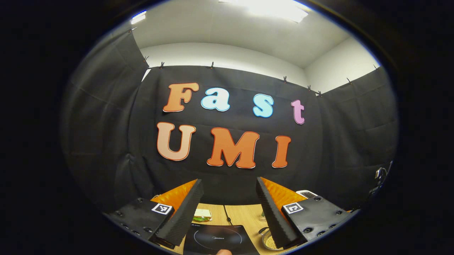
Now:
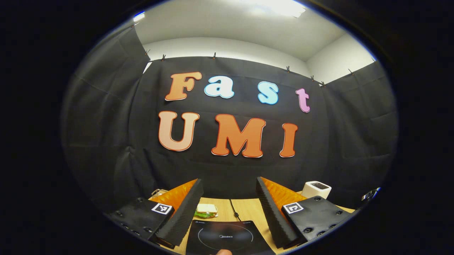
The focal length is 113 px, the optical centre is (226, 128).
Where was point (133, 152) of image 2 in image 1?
[133, 160]
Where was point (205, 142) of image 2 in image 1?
[201, 154]
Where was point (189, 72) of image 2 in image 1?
[187, 83]
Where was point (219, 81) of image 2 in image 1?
[215, 93]
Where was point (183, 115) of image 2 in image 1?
[181, 127]
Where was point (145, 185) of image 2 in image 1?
[145, 190]
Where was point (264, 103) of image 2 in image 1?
[258, 116]
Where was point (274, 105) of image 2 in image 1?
[268, 118]
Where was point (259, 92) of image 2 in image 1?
[255, 105]
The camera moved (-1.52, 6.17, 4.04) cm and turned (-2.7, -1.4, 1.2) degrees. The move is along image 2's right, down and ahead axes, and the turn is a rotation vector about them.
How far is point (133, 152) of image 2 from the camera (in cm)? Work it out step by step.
In image 1: (133, 160)
Lens distortion: too large to triangulate
Depth by eye ≈ 57.8 cm
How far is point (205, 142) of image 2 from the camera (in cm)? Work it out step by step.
In image 1: (201, 154)
Lens distortion: too large to triangulate
Depth by eye ≈ 69.9 cm
